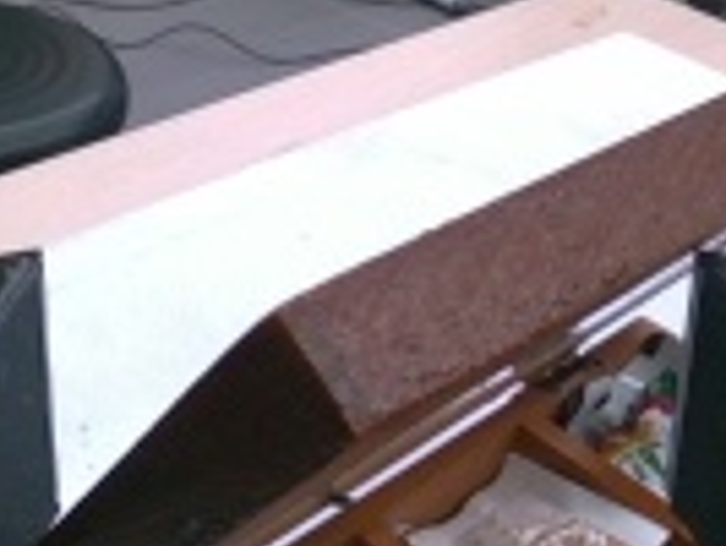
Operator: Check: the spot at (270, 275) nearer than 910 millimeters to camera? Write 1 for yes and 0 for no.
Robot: 1
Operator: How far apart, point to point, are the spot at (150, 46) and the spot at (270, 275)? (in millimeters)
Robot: 1713
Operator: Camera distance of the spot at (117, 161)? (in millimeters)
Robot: 529
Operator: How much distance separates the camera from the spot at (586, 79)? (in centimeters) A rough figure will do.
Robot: 63
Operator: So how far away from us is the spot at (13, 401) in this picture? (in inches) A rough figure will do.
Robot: 4
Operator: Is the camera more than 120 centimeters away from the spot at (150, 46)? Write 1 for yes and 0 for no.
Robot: 1
